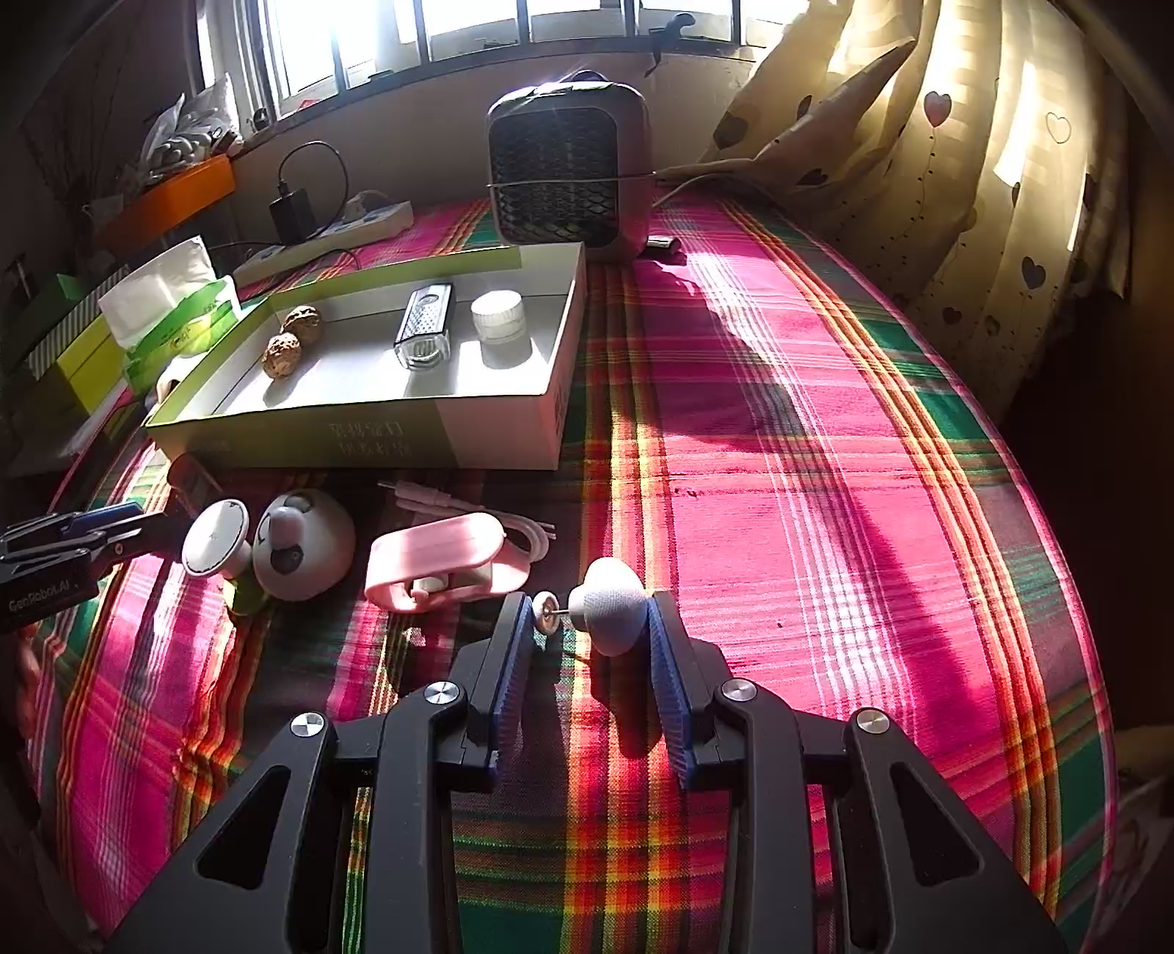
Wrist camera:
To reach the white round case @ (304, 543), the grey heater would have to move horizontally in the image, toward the left.
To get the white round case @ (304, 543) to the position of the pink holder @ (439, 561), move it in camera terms 2.2 inches to the right, 0.1 inches down and 0.6 inches back.
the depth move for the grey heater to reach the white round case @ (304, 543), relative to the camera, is closer
